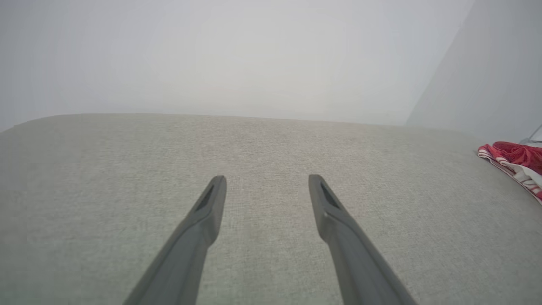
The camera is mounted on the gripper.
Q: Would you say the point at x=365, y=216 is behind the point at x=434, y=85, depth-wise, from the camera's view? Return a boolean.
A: false
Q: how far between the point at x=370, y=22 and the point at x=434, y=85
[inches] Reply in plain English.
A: The Euclidean distance from the point at x=370, y=22 to the point at x=434, y=85 measures 13.7in.
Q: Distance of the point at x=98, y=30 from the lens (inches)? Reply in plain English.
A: Looking through the camera, the point at x=98, y=30 is about 16.4in away.
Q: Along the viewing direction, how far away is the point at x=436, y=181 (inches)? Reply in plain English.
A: Judging by eye, the point at x=436, y=181 is 11.4in from the camera.
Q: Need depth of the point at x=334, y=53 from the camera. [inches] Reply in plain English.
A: From where the picture was taken, the point at x=334, y=53 is about 21.6in away.
